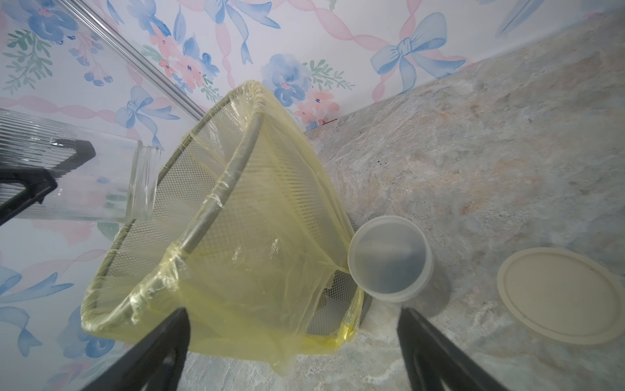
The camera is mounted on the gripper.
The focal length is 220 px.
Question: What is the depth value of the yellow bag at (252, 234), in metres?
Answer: 0.156

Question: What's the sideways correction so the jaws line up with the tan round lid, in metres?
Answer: right 0.240

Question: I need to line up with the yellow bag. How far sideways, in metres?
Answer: left 0.034

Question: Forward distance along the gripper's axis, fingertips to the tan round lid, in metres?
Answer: 0.080

